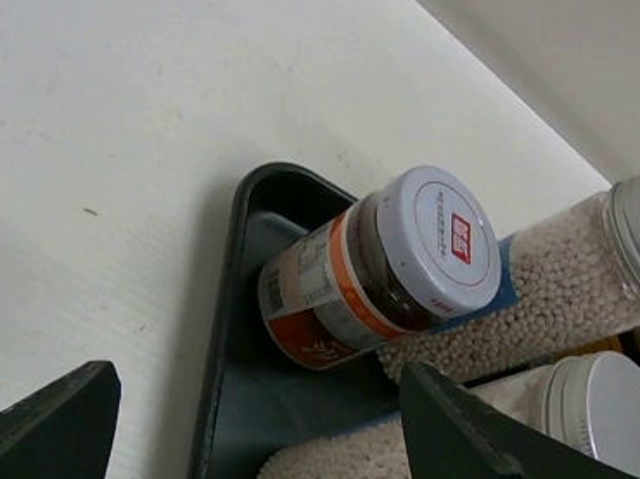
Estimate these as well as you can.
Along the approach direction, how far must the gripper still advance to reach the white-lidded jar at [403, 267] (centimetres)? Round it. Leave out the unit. 8
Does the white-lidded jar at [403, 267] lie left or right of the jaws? right
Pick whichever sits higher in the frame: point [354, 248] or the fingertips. point [354, 248]
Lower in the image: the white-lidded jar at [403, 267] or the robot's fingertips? the robot's fingertips
